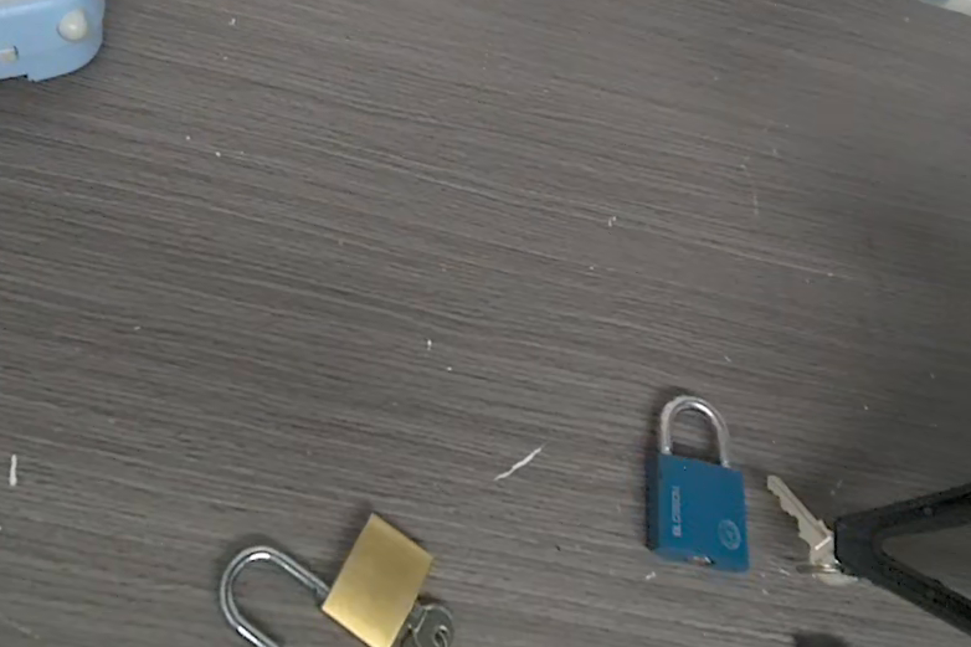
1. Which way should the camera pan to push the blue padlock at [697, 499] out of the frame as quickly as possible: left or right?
left
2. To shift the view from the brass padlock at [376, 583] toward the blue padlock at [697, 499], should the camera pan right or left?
right
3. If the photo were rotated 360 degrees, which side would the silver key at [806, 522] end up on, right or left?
right
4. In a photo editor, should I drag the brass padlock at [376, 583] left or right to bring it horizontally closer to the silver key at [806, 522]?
right
